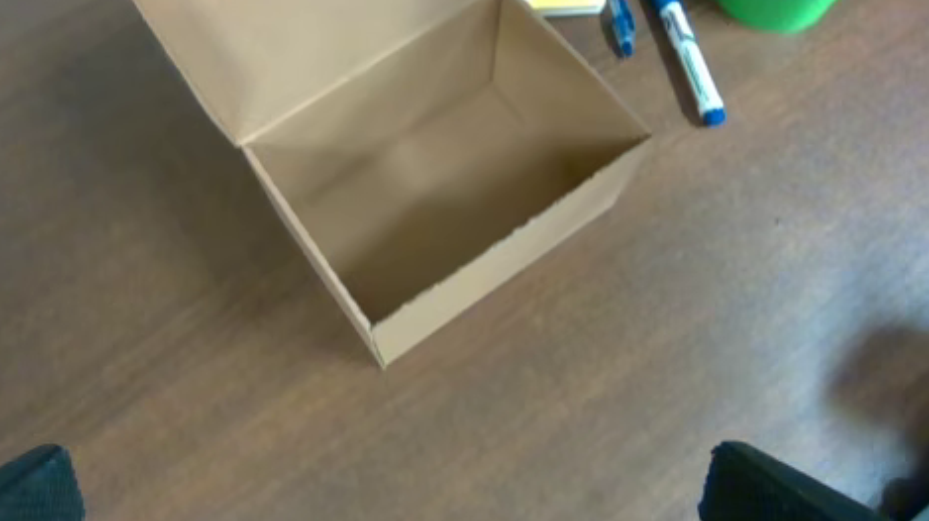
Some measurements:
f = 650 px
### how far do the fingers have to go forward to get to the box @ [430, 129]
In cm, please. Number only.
39.1

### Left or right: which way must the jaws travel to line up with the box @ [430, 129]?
right

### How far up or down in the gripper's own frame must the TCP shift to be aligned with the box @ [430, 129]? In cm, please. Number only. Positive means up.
-5.7

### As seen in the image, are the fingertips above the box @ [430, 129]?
no

